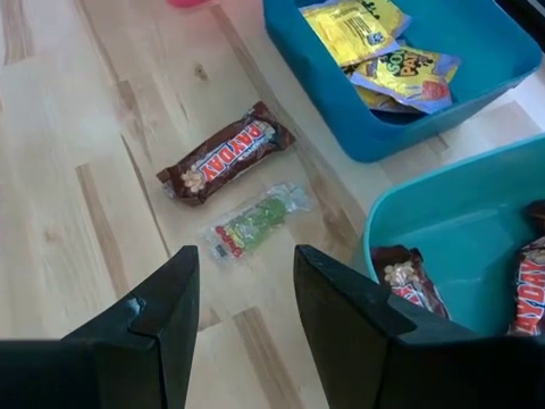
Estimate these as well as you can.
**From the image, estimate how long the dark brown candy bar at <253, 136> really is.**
Judging from the image, the dark brown candy bar at <253, 136> is about 9.6 cm long.

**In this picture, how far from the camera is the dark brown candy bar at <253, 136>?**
The range from the camera to the dark brown candy bar at <253, 136> is 27.2 cm.

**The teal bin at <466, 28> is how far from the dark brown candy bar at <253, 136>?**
The estimated distance from the teal bin at <466, 28> to the dark brown candy bar at <253, 136> is 18.0 cm.

